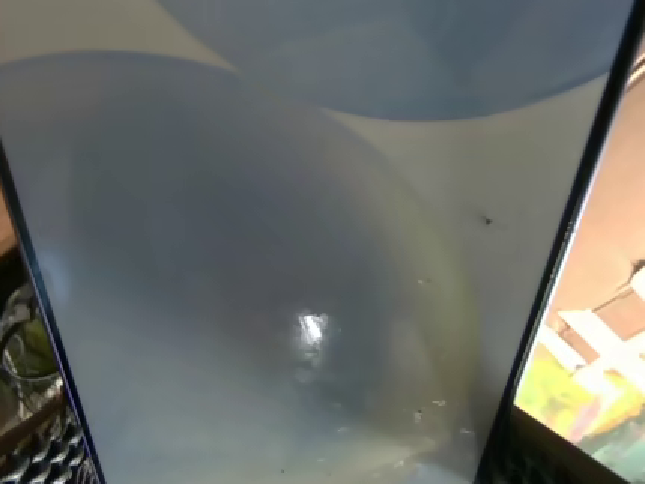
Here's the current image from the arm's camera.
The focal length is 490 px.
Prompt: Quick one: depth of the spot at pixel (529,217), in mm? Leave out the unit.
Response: 64

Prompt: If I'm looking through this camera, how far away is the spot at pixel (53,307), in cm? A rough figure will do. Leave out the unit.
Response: 7

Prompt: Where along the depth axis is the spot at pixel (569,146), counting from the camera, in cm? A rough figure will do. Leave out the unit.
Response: 6

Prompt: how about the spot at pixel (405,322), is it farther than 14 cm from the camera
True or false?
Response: False.

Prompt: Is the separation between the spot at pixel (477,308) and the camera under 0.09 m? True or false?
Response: True.

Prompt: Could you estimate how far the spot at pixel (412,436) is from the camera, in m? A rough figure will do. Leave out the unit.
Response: 0.08

